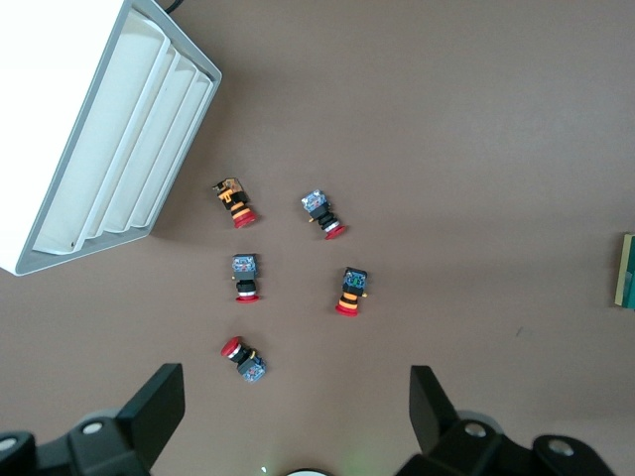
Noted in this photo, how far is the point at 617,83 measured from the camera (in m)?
0.60

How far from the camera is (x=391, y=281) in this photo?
64.9 centimetres

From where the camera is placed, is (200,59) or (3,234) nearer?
(3,234)

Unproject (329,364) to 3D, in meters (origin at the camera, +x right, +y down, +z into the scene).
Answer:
(0.016, 0.215, 0.674)

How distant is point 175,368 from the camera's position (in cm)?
14.6

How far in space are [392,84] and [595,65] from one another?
31.8 cm

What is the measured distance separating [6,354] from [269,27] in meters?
0.71

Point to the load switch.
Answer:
[628,271]

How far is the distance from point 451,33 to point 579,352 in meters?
0.58

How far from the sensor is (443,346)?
2.192 feet

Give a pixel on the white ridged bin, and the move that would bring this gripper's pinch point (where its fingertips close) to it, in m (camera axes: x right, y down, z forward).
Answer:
(119, 159), offset (-0.211, -0.154, 0.257)

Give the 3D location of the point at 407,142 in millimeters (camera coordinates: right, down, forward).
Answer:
(138, -160, 613)

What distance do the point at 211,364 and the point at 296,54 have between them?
0.54 meters

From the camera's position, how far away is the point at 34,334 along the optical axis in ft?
2.19

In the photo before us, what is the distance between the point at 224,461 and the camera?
0.71 m

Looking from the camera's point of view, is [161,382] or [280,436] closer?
[161,382]

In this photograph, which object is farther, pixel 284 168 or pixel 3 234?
pixel 284 168

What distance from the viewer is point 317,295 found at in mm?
654

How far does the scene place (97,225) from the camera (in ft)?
1.56
